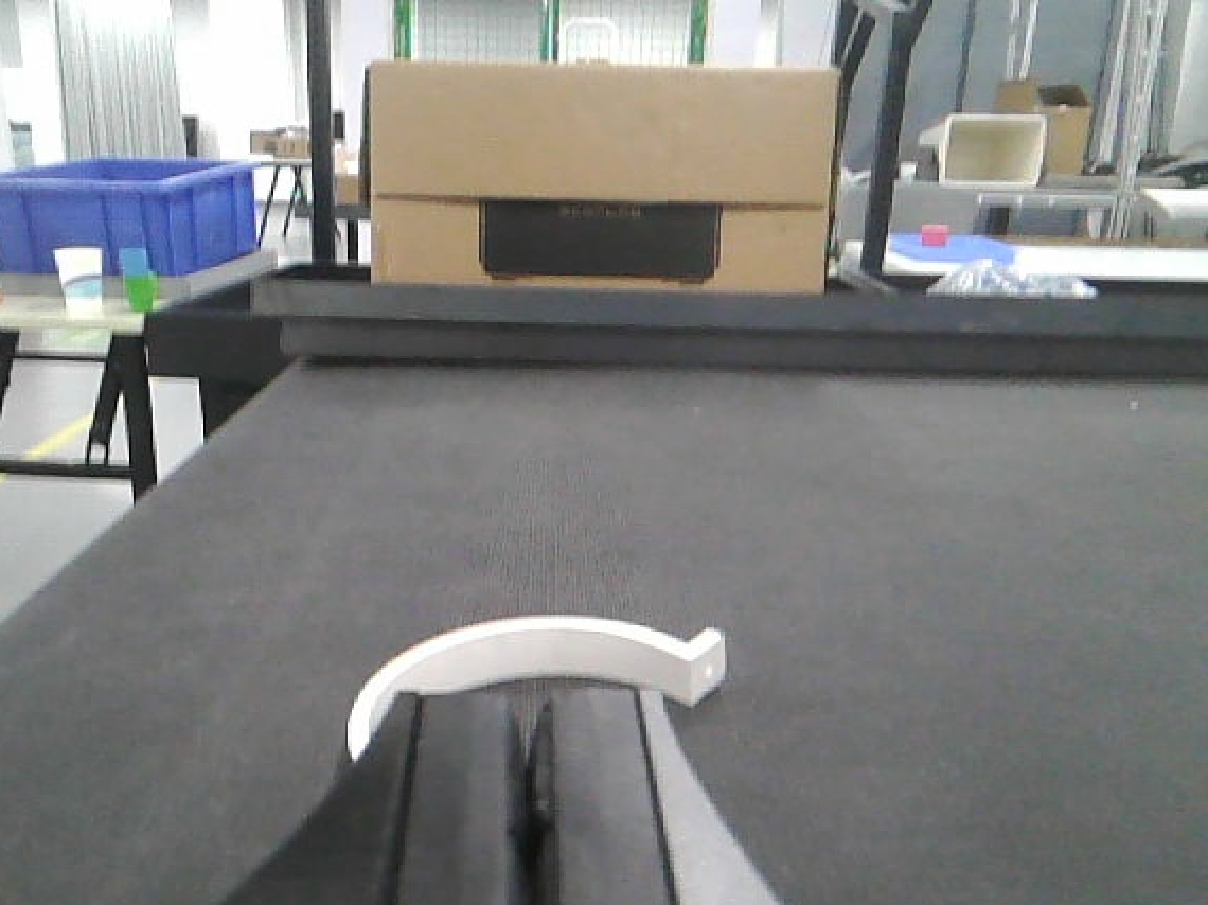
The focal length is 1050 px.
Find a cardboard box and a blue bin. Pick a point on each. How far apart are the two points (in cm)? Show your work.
Cardboard box: at (520, 174), depth ≈ 103.5 cm
Blue bin: at (185, 210), depth ≈ 166.3 cm
Offset in the image plane ≈ 53.4 cm
Depth offset = 166.3 - 103.5 = 62.8 cm
Straight-line distance = √(offset in the image plane² + depth offset²) = √(53.4² + 62.8²) = 82.4 cm
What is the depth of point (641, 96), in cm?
101.3
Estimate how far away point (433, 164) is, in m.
1.035
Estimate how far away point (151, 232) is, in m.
1.610
